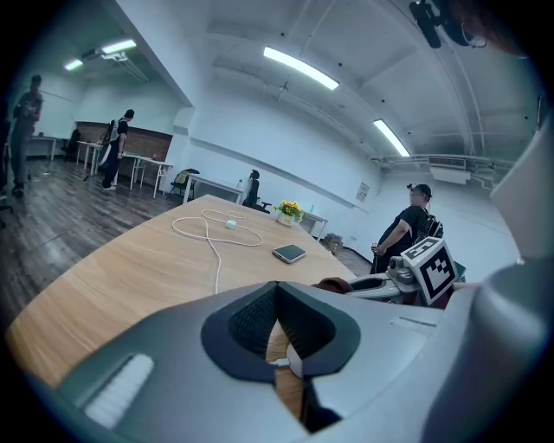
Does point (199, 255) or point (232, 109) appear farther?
point (232, 109)

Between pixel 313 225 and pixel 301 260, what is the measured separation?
3280 millimetres

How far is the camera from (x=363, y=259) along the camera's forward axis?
138.68 inches

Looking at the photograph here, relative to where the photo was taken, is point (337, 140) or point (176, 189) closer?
point (176, 189)

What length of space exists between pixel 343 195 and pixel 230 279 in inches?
156.53

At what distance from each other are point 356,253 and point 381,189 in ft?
7.599

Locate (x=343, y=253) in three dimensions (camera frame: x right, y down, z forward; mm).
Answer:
(1906, 996, 3419)

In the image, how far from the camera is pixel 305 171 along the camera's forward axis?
10.301 ft

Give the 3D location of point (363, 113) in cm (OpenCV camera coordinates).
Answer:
(193.0, -232.1, 208.5)

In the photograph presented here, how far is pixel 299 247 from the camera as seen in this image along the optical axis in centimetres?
55.6

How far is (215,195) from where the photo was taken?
2951mm

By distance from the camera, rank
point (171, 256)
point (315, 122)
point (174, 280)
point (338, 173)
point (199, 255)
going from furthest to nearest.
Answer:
1. point (338, 173)
2. point (315, 122)
3. point (199, 255)
4. point (171, 256)
5. point (174, 280)

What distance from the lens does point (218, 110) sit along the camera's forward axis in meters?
2.286

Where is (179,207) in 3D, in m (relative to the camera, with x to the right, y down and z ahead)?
(-0.429, -0.053, 0.504)

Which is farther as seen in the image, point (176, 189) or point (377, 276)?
point (176, 189)

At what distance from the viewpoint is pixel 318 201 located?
3502 mm

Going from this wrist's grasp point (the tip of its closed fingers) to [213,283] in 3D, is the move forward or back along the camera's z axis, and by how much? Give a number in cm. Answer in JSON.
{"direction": "forward", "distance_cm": 11.7}

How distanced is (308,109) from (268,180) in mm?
2014

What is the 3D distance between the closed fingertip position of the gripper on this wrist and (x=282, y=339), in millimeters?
149

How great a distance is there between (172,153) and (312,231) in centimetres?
406.3

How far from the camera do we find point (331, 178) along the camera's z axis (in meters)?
3.338

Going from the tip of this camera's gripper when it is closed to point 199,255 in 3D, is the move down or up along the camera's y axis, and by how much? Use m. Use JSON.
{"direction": "down", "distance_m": 0.036}

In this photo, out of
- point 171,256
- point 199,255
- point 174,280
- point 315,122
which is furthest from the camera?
point 315,122

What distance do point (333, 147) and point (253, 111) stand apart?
2.214 meters

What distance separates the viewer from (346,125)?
2.564m

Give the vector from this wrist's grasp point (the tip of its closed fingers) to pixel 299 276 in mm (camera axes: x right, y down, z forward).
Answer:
(62, 117, 256)

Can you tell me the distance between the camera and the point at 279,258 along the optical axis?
0.431 m
